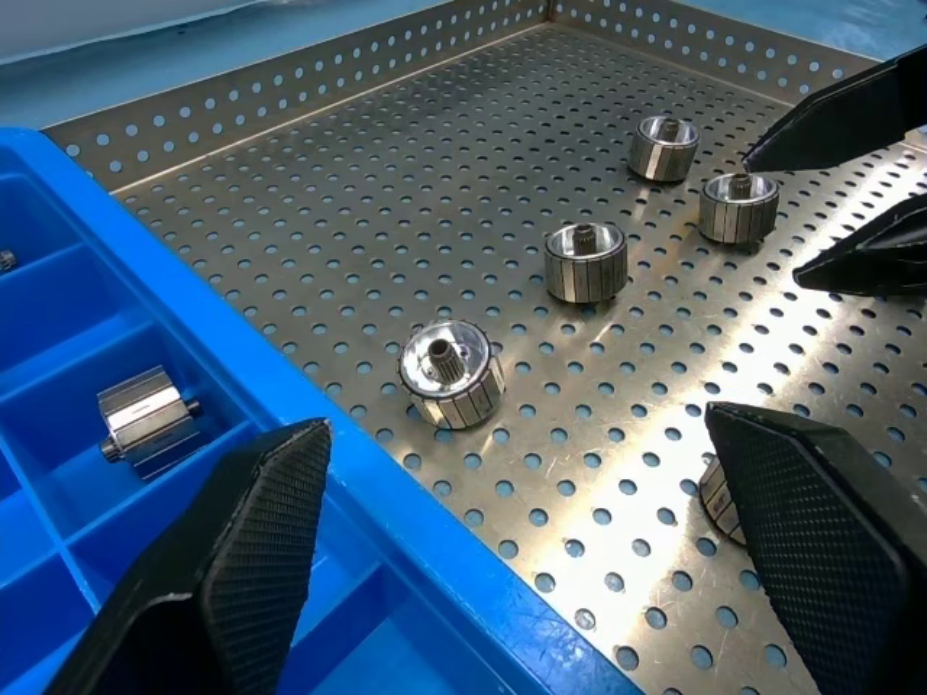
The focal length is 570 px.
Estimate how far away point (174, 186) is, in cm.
33.2
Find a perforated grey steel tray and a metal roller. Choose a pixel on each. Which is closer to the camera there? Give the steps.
Perforated grey steel tray: pixel (397, 206), depth ≈ 31.9 cm
Metal roller: pixel (452, 377), depth ≈ 21.1 cm
Comparison: 21.1 < 31.9
Closer to the camera: metal roller
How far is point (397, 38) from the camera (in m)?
0.420
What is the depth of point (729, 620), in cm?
17.2
